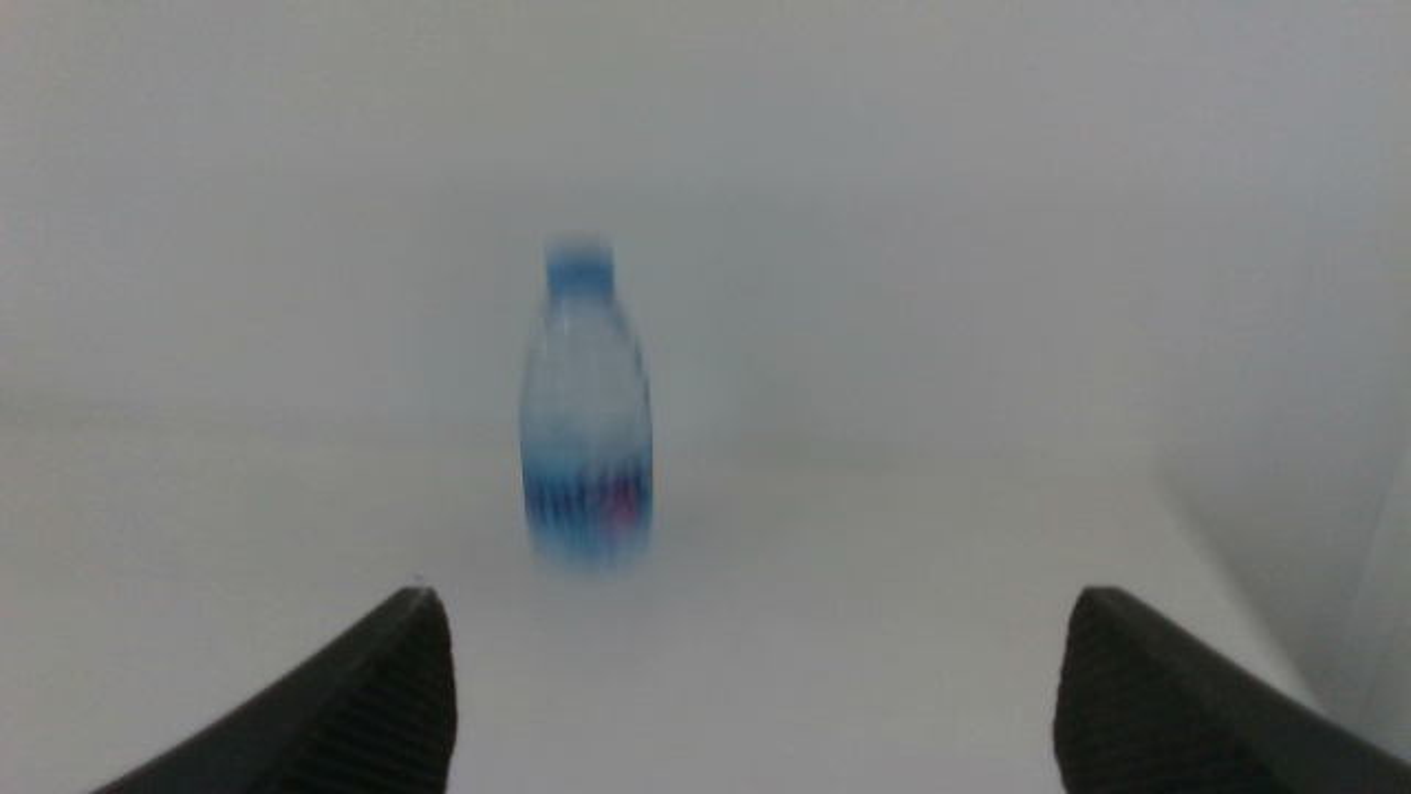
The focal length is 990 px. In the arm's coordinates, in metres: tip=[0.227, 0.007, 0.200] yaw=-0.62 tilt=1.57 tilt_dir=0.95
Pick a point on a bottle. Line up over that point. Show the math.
Bottle: at (585, 404)
Spot straight below the gripper: below the image
Offset right in the image ≈ -0.062 m
Offset up in the image ≈ 0.345 m
Image right, in the arm's axes = (cos(yaw), sin(yaw)) = (cos(-0.62), sin(-0.62)) = (0.814, -0.581)
Image up, in the arm's axes = (-sin(yaw), cos(yaw)) = (0.581, 0.814)
Move = offset right × image right + offset up × image up = -0.062 × (0.814, -0.581) + 0.345 × (0.581, 0.814) = (0.150, 0.317) m
New position = tip + move = (0.227, 0.007) + (0.150, 0.317) = (0.377, 0.324) m
Distance to move = √(0.150² + 0.317²) = 0.351 m
Lined up to begin with (within 0.02 m)? 0.351 ≥ 0.02, so no
